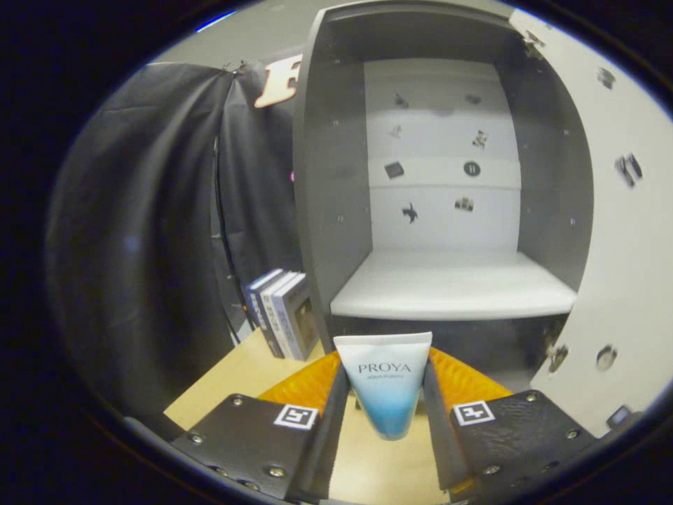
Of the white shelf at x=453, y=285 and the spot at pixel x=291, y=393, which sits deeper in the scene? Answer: the white shelf at x=453, y=285
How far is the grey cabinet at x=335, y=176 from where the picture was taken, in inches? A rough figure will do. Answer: 12 in
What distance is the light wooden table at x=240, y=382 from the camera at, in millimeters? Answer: 473 mm
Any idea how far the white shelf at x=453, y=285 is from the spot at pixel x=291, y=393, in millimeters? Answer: 274 mm
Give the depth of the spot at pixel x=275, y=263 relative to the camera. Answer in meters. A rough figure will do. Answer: 0.79 m
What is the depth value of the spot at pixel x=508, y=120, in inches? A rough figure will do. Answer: 13 in
